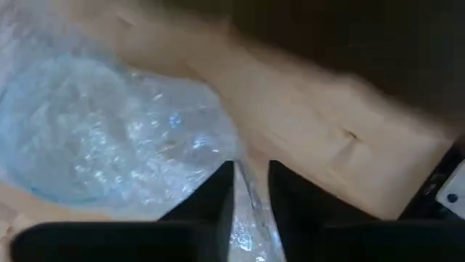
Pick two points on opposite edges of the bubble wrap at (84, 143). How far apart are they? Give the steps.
Real size ≈ 15.5 cm
Opposite edges: (54, 201), (125, 68)
Size in the image = √((125 - 54)² + (201 - 68)²) = 151 px
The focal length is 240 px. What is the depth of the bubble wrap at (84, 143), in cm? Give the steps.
Depth = focal length · real size / size in the image = 240 · 15.5 / 151 = 24.6 cm
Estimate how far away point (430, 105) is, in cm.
24.8
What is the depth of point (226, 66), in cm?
23.8
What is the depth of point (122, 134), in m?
0.238
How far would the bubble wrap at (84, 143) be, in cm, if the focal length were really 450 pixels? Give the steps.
Depth = focal length · real size / size in the image = 450 · 15.5 / 151 = 46.2 cm
